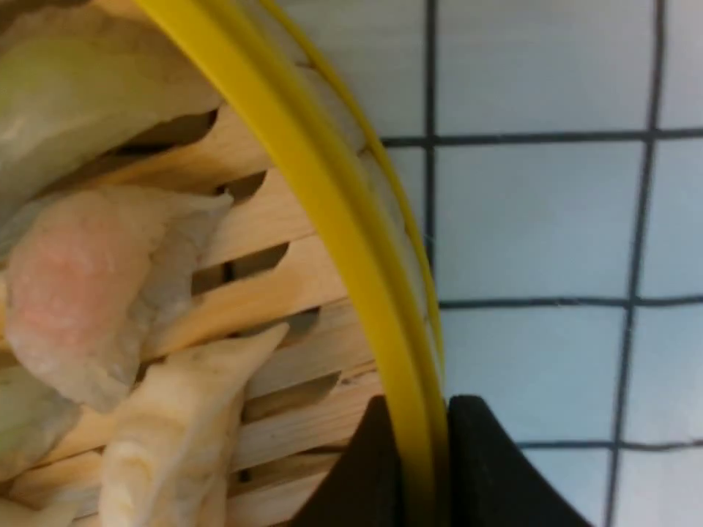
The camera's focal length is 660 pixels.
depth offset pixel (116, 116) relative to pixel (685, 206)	-1 in
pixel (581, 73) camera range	6 in
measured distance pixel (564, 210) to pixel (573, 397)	2 in
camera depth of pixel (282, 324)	6 in
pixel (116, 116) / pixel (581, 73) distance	4 in
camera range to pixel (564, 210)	6 in
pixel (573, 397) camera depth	6 in
